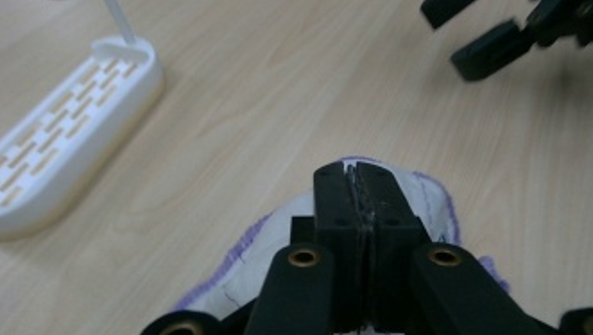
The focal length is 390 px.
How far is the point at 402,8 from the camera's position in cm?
35.3

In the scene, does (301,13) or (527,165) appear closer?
(527,165)

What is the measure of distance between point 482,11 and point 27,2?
1.434ft

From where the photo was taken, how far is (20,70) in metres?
0.33

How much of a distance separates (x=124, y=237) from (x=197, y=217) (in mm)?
43

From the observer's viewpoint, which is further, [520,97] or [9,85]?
[9,85]

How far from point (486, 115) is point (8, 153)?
1.058ft

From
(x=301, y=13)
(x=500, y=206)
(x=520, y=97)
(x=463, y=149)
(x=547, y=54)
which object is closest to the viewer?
(x=500, y=206)

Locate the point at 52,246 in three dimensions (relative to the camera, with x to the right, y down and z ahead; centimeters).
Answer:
(-13.9, 4.5, 22.9)

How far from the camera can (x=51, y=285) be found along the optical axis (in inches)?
8.44

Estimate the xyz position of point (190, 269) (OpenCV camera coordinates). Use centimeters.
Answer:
(-5.7, 5.6, 21.4)

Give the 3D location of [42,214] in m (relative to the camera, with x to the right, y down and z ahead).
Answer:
(-0.145, 0.027, 0.229)

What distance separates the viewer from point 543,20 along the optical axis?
0.637 ft

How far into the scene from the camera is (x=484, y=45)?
0.21 meters

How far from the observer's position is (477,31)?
325 mm

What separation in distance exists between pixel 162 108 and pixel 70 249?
11.5 centimetres

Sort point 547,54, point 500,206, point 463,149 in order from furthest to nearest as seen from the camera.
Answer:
point 547,54 > point 463,149 > point 500,206

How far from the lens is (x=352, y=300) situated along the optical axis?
0.262ft

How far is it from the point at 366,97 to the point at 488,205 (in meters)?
0.12

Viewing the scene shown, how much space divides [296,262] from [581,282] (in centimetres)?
19.8

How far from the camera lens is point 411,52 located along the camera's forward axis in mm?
314

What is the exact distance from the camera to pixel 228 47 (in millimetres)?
332

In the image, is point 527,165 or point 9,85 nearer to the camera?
point 527,165
